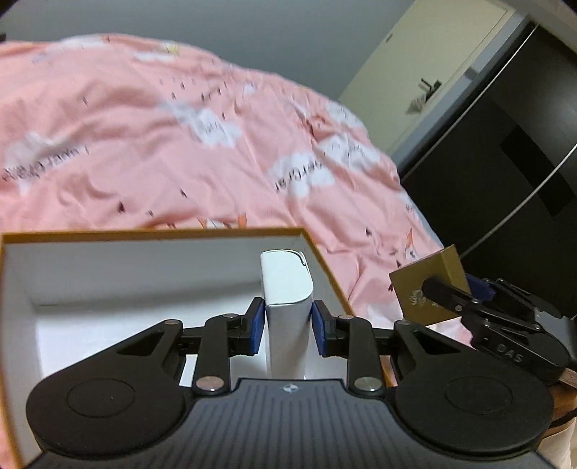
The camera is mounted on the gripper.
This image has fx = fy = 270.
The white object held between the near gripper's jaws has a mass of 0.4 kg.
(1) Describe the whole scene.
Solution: Two black grippers are working in what looks like a bedroom, one holding a white object over an open white box and the other holding a small gold-brown box at the right. Pink patterned fabric is spread out behind the open box. A cream door and a tall, glossy black piece of furniture are in the background.
(2) If you measured from the camera, how much farther would the black wardrobe located at <505, 162> be than the white carton located at <287, 289>? Answer in a sentence.
Solution: Seen from the camera, the black wardrobe located at <505, 162> lies further off than the white carton located at <287, 289> by about 47.1 in.
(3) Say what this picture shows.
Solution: A black gripper holds a white object at an open white box in front of pink floral fabric, while a second gripper at the right holds a small gold-brown box.
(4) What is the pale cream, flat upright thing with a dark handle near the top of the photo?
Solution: A door
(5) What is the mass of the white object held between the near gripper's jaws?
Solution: Its mass is 0.4 kg.
(6) Checking: how far is the cream door located at <433, 54> from my camera right now? Answer in a sentence.
Solution: The distance from the camera to the cream door located at <433, 54> is 61.5 in.
(7) Quick one: depth of the gold box located at <415, 289>? Answer in a sentence.
Solution: From the viewpoint of this photo, the gold box located at <415, 289> is 8.7 in away.
